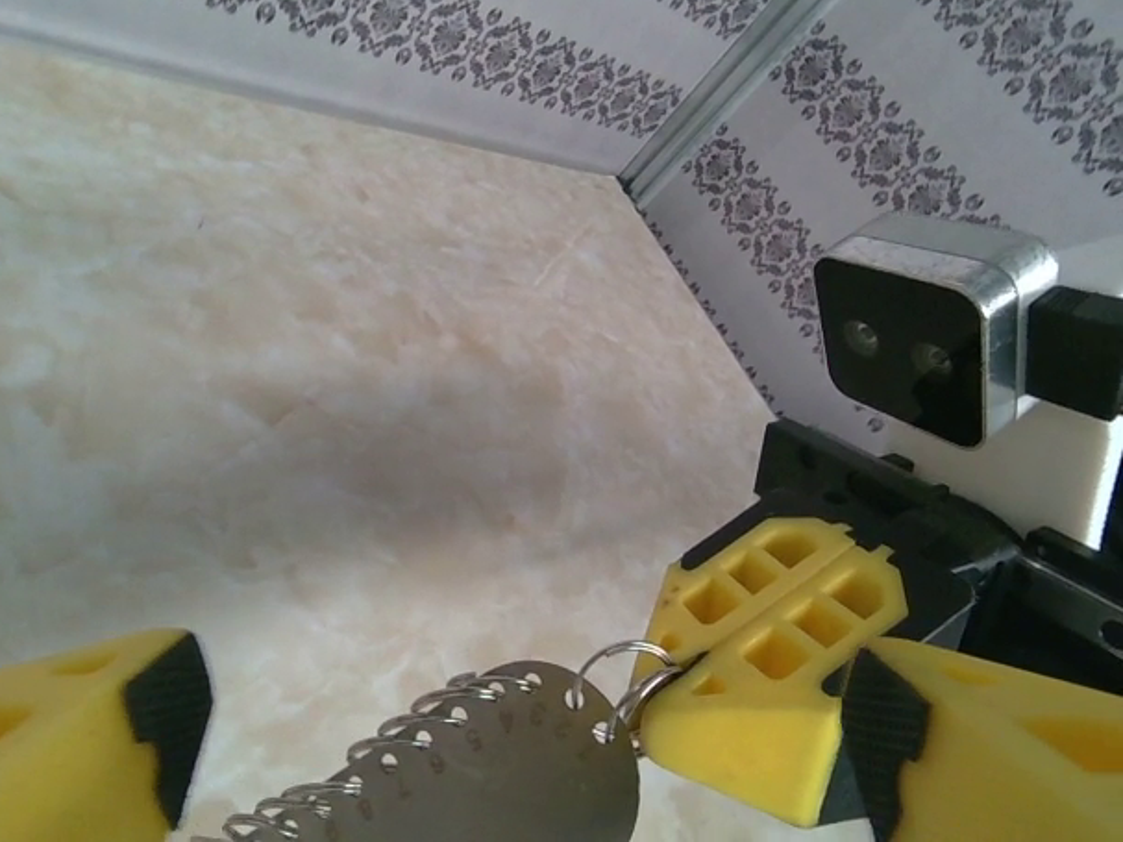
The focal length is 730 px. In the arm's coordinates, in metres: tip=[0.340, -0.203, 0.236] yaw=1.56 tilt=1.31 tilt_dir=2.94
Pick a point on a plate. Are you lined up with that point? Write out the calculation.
Plate: pixel (478, 776)
Going straight down, the gripper lands: below the image
Offset right in the image ≈ 0.018 m
Offset up in the image ≈ 0.000 m
Image right, in the arm's axes = (cos(yaw), sin(yaw)) = (cos(1.56), sin(1.56)) = (0.011, 1.000)
Image up, in the arm's axes = (-sin(yaw), cos(yaw)) = (-1.000, 0.011)
Move = offset right × image right + offset up × image up = 0.018 × (0.011, 1.000) + 0.000 × (-1.000, 0.011) = (0.000, 0.018) m
New position = tip + move = (0.340, -0.203) + (0.000, 0.018) = (0.340, -0.185) m
Length of the move = √(0.000² + 0.018²) = 0.018 m
Lined up (within 0.02 m)? 0.018 < 0.02, so yes
